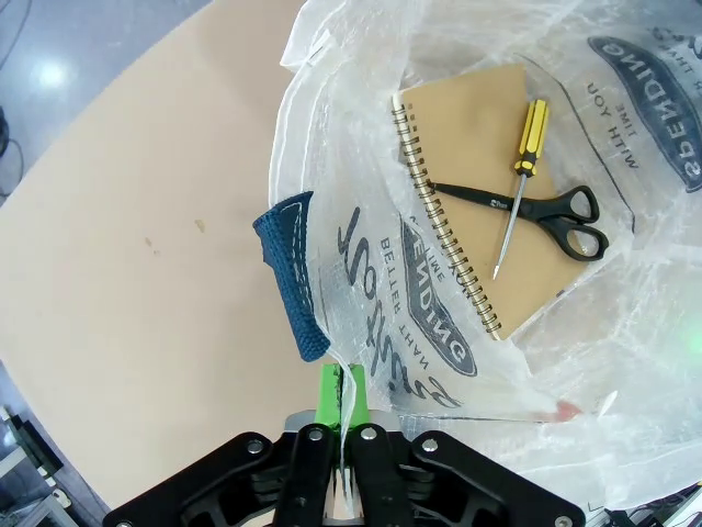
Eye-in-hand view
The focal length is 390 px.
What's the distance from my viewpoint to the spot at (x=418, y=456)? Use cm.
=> 9.5 cm
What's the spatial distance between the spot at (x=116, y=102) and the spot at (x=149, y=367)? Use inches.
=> 11.1 in
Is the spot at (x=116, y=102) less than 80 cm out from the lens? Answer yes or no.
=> Yes
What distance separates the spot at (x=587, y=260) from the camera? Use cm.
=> 19.5 cm
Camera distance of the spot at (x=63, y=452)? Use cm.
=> 39.4 cm
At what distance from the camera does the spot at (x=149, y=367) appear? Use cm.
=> 37.5 cm
